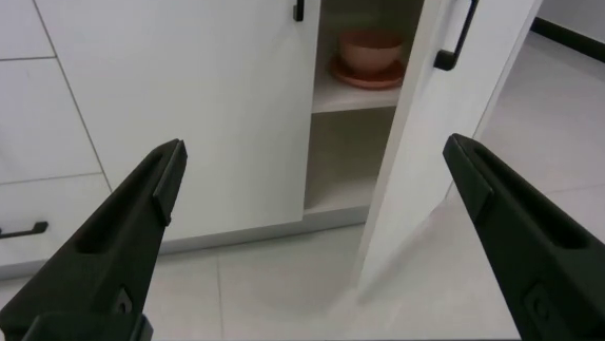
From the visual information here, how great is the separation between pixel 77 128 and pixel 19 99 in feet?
0.272

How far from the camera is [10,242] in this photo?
65.4 centimetres

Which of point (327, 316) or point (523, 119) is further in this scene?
point (523, 119)

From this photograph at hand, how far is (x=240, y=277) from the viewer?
0.804 metres

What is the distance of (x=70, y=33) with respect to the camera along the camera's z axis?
462 mm

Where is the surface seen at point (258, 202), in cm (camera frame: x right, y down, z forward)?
(-9.3, 6.7, 73.3)

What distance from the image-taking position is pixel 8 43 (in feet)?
1.491

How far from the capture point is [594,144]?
1.371 m

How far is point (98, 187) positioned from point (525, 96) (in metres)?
1.718

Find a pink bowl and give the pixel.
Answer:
(370,46)

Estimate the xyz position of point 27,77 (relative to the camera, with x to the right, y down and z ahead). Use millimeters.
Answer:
(-397, -134, 484)

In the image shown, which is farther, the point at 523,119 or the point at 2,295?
the point at 523,119

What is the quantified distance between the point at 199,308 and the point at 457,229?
0.697 m

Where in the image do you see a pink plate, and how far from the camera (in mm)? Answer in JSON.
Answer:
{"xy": [367, 78], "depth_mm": 722}

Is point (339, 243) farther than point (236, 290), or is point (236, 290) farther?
point (339, 243)

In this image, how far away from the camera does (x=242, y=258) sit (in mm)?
839

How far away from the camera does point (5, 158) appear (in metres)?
0.551

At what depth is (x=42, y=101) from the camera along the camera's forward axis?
509mm

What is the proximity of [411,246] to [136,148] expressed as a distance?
0.694 meters
